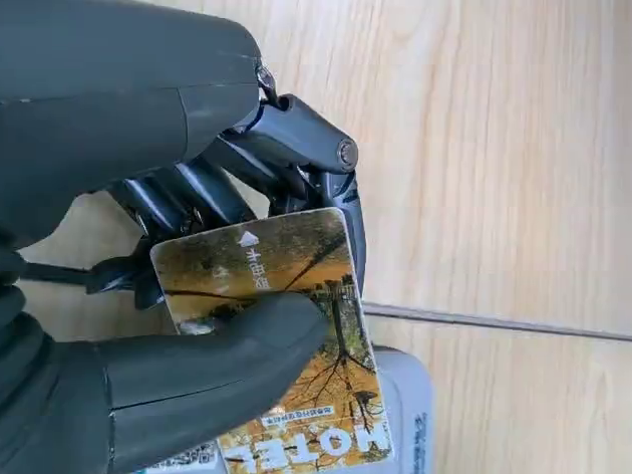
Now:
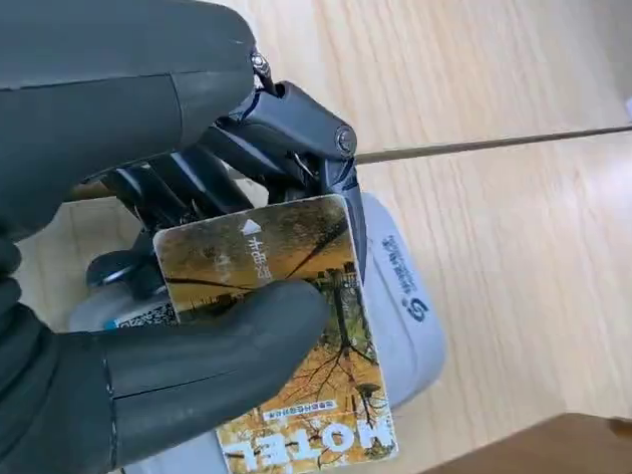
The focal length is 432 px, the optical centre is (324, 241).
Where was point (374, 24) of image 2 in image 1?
[468, 183]
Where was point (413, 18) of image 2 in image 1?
[505, 185]
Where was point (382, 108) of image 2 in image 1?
[447, 269]
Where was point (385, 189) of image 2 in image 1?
[423, 350]
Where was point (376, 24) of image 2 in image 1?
[470, 183]
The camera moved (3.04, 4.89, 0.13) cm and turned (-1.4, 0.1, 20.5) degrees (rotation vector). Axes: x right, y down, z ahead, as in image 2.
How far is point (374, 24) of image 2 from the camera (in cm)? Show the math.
Same point in image 1: (468, 183)
Lens distortion: small
With the camera's turn undone = (468, 183) rotated by (1.4, -0.1, -20.5) degrees = (436, 126)
Shift in y = 126 - 24 = 102 px
Pixels from centre = 126 - 241 = -115 px
Depth = (focal length × move down - pixels from centre × move ahead) / shift = (432 × 4.89 - (-115) × 0.13) / 102 = (2112.48 - (-14.95)) / 102 = 2127.43 / 102 = 20.9 cm
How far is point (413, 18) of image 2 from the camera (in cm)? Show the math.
Same point in image 1: (505, 185)
Lens distortion: small
With the camera's turn undone = (505, 185) rotated by (1.4, -0.1, -20.5) degrees = (472, 114)
Shift in y = 114 - 18 = 96 px
Pixels from centre = 114 - 241 = -127 px
Depth = (focal length × move down - pixels from centre × move ahead) / shift = (432 × 4.89 - (-127) × 0.13) / 96 = (2112.48 - (-16.51)) / 96 = 2128.99 / 96 = 22.2 cm
